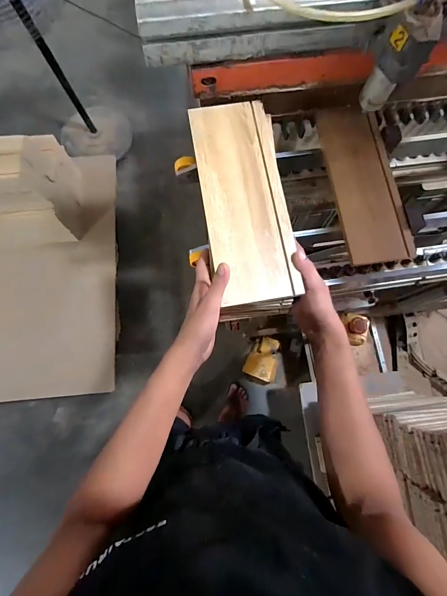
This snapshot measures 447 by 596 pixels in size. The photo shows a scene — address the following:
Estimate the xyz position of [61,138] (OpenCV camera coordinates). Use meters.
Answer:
(-0.885, -0.875, 1.661)

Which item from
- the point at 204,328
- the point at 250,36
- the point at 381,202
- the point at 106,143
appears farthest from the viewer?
the point at 106,143

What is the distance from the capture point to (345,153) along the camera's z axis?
56.3cm

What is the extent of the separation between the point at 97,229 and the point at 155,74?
97.5 cm

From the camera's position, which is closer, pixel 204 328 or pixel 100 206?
pixel 204 328

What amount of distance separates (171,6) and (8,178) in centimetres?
100.6

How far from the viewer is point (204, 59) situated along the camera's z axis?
43.8 cm

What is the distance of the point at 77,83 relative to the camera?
1559 millimetres

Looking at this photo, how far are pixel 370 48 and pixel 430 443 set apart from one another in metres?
0.682

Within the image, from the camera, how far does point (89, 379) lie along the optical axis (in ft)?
4.749

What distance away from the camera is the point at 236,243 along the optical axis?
42.1 cm

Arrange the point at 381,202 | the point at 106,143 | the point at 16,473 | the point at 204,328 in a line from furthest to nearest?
the point at 106,143
the point at 16,473
the point at 381,202
the point at 204,328

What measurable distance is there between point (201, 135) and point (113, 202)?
3.869 feet

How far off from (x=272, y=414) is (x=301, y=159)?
1131 millimetres

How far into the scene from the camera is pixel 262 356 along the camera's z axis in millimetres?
1353

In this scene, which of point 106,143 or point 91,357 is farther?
point 106,143

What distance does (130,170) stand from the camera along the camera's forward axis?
71.31 inches

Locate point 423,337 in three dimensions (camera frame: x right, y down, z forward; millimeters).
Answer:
(1014, 200, 1497)

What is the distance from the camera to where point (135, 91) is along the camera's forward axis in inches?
66.16

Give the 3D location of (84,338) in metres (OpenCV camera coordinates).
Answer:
(-0.664, 0.194, 1.453)

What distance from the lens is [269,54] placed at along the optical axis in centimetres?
45.2

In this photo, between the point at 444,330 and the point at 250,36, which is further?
the point at 444,330

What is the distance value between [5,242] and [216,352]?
1.034 metres
